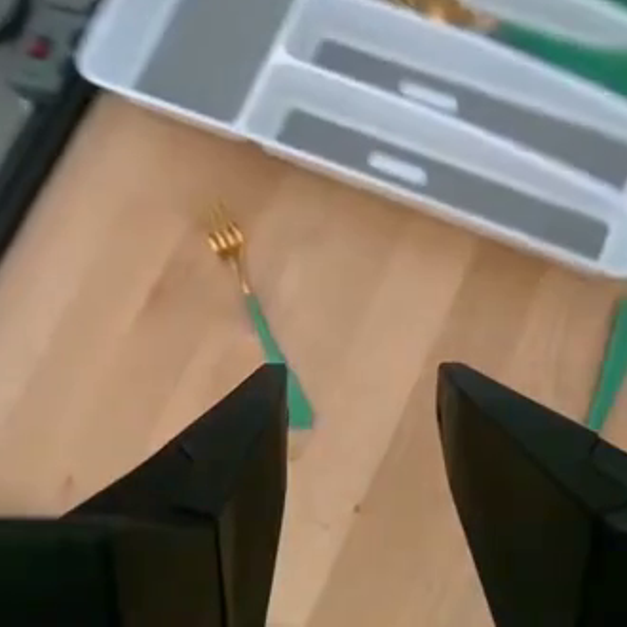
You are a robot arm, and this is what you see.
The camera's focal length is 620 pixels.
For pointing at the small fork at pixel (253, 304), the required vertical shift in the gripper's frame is down.
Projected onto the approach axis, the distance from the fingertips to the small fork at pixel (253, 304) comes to 11.4 inches.
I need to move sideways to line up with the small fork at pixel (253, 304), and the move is 1.8 inches to the left.
